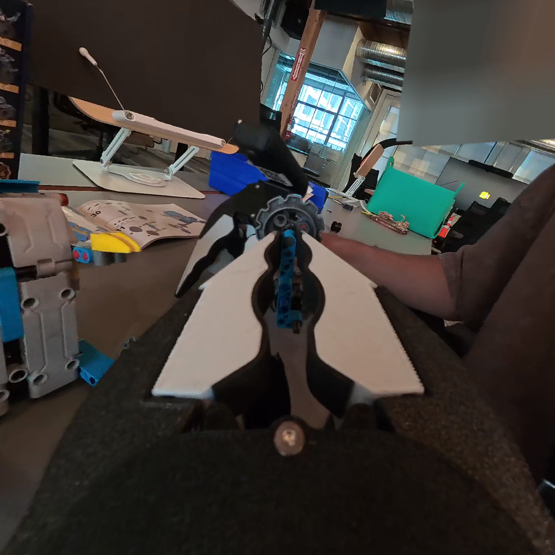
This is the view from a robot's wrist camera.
Which is nearest the camera out of point column 458, row 316 and point column 262, row 232? -> point column 262, row 232
Which is nearest the camera out of point column 173, row 386 and point column 10, row 164? -> point column 173, row 386
Which is nearest the camera out of point column 187, row 242 and point column 518, row 417? -> point column 518, row 417
